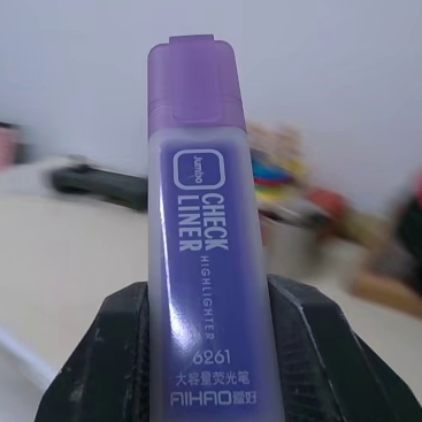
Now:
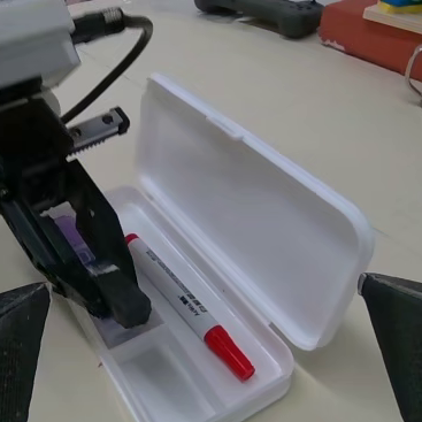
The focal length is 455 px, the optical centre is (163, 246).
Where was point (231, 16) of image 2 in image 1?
[86, 195]
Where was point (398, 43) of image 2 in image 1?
hidden
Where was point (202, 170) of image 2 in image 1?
hidden
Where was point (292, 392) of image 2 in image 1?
out of view
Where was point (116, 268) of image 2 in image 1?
out of view
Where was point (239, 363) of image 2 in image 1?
out of view
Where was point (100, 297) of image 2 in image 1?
out of view
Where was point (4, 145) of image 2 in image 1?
out of view
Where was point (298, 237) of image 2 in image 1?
out of view
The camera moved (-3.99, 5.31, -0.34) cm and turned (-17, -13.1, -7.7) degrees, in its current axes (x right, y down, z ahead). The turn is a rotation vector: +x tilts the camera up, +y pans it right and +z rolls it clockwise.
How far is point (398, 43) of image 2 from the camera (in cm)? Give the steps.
Same point in image 1: hidden, so can't triangulate
Depth ≈ 55.0 cm
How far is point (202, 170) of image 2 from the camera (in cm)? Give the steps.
Same point in image 1: hidden, so can't triangulate
Depth ≈ 28.2 cm
